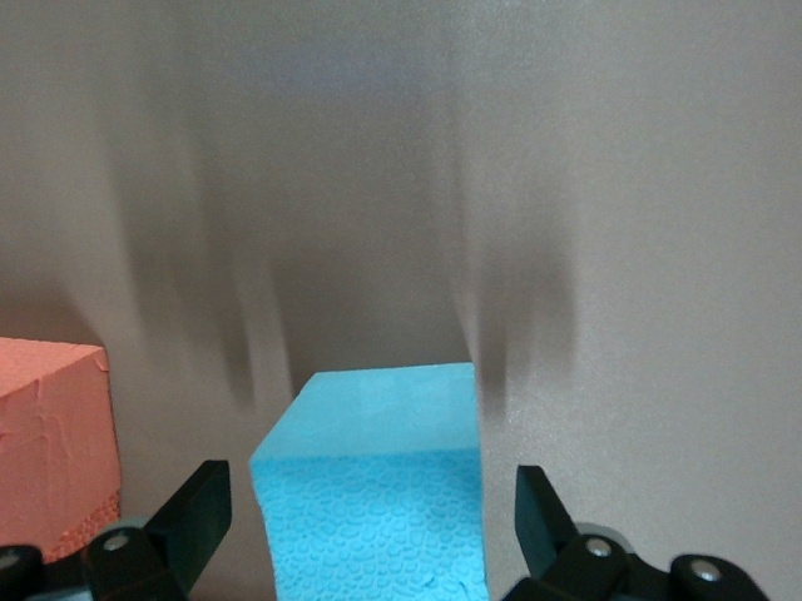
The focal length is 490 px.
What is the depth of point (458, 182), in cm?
16.0
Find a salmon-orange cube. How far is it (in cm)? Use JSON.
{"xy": [50, 438], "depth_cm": 16.5}
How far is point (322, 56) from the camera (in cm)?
15.5
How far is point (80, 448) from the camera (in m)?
0.178
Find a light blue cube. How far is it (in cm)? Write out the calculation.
Location: (371, 487)
Endpoints: (256, 494), (480, 481)
Size in the image = sqrt((480 - 256)^2 + (494 - 481)^2) = 224 px
Physical size ≈ 5.5 cm
Depth = focal length * physical size / size in the image = 490 * 5.5 / 224 = 12.0 cm
